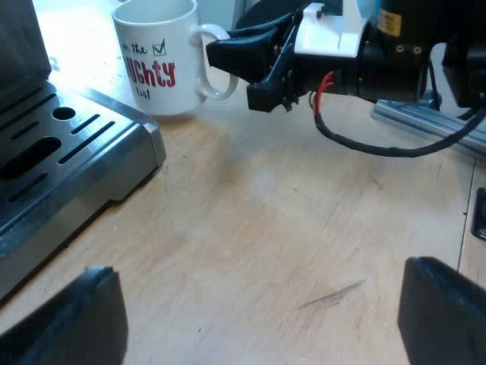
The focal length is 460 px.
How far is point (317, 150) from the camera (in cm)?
51.5
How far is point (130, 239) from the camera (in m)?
0.385
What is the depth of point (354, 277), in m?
0.396
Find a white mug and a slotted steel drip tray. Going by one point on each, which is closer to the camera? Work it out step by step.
White mug: at (159, 32), depth ≈ 41.1 cm
Slotted steel drip tray: at (77, 153), depth ≈ 36.3 cm
Comparison: 36.3 < 41.1
Answer: slotted steel drip tray
